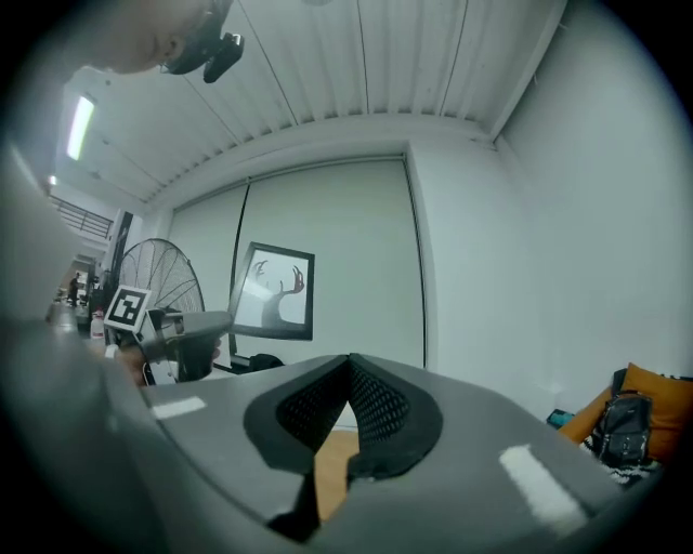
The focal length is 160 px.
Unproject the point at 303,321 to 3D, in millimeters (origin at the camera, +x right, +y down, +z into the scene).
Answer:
(-80, 86, 276)

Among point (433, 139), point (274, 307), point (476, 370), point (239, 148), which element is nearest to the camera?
point (274, 307)

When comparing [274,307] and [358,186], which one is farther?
[358,186]

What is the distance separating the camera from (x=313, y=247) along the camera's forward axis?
1.348 metres

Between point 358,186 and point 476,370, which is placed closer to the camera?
point 476,370

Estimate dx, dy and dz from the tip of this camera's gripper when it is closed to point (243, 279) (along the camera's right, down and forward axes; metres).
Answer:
(-0.192, -0.041, 0.170)

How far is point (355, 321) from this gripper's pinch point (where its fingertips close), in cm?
114.2

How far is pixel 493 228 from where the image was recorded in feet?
3.292

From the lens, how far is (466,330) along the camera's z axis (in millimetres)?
915

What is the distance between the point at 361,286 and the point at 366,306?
162 mm

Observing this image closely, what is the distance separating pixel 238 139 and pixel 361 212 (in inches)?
66.06

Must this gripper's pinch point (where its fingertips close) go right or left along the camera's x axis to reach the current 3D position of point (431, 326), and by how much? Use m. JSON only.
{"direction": "right", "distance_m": 0.590}

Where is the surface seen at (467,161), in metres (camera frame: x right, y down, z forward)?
(1.078, -1.020, 1.126)

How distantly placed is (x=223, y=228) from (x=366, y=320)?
70.67 inches

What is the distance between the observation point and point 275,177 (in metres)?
1.555

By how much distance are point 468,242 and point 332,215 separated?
109.6cm

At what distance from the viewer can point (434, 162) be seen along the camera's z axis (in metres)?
1.156

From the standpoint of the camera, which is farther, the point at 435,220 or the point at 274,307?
the point at 435,220

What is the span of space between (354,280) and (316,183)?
1026mm

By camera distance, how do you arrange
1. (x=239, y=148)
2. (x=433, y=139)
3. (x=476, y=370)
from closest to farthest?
(x=476, y=370) → (x=433, y=139) → (x=239, y=148)

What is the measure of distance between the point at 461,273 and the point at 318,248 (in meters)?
1.097

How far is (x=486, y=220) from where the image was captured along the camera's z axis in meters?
1.021

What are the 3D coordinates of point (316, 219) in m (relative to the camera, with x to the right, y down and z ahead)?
(-0.285, -0.481, 1.392)

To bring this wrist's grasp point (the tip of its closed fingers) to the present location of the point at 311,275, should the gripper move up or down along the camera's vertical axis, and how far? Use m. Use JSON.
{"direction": "up", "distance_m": 0.049}

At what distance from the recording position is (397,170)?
54.65 inches

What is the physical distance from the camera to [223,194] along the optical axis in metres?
1.652

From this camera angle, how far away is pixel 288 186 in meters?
1.505
